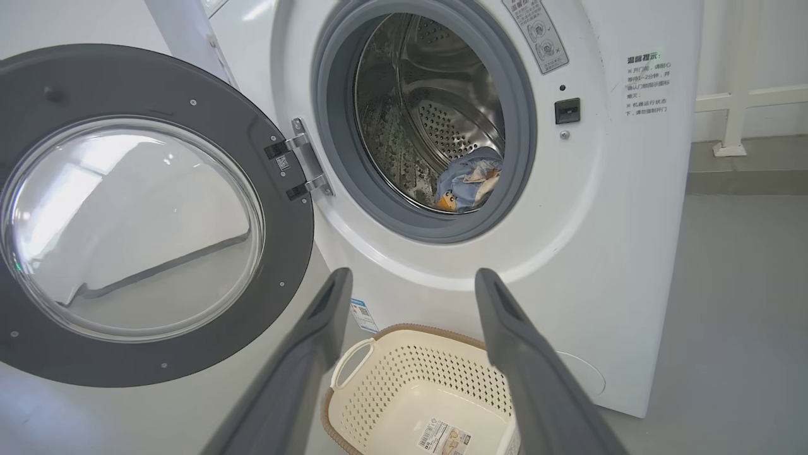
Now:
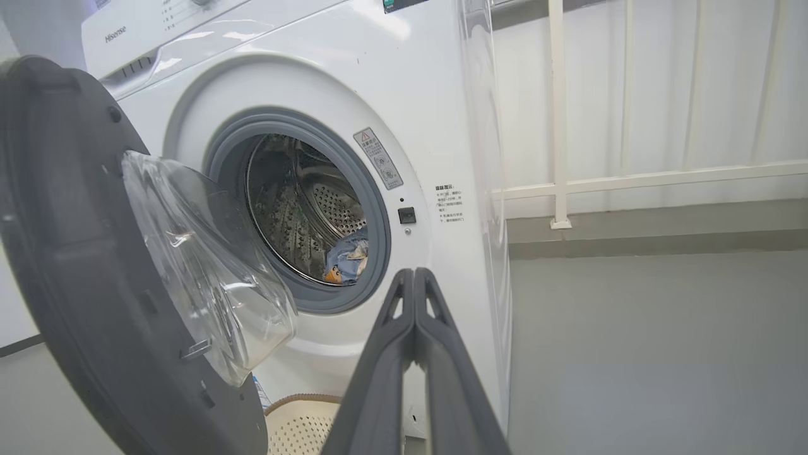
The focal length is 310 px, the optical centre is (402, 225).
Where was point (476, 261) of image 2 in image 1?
[675, 174]
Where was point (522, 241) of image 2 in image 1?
hidden
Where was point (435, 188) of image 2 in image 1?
[628, 61]
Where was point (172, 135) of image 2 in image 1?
[277, 38]
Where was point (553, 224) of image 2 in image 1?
[719, 149]
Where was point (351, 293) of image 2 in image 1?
[472, 221]
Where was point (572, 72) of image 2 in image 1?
out of view
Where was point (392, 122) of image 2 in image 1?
out of view
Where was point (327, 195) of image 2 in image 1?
[435, 114]
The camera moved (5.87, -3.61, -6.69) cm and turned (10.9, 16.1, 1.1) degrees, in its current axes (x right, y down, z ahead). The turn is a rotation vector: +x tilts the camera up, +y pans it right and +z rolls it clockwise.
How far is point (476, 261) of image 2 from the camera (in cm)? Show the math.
Same point in image 1: (675, 174)
Lens distortion: too large to triangulate
Estimated depth ≈ 37.3 cm
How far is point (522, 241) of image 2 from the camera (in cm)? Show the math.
Same point in image 1: hidden, so can't triangulate
Estimated depth ≈ 109.4 cm
